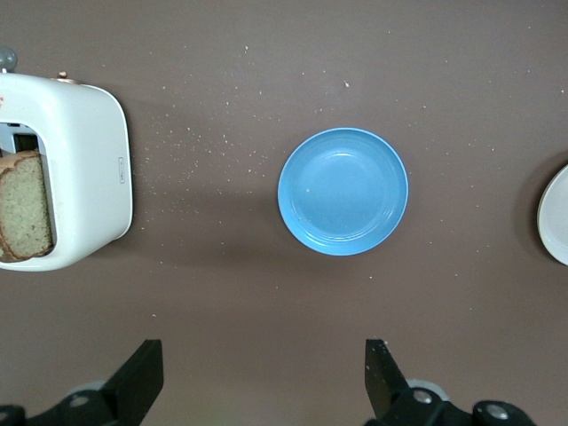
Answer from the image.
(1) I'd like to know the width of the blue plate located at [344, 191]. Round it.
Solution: The span of the blue plate located at [344, 191] from edge to edge is 20 cm.
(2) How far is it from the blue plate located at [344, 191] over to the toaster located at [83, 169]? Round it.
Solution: The segment joining the blue plate located at [344, 191] and the toaster located at [83, 169] has a length of 36 cm.
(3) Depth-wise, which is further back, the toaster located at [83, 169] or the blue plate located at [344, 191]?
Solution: Looking at the toaster located at [83, 169] and the blue plate located at [344, 191], the one further back is the blue plate.
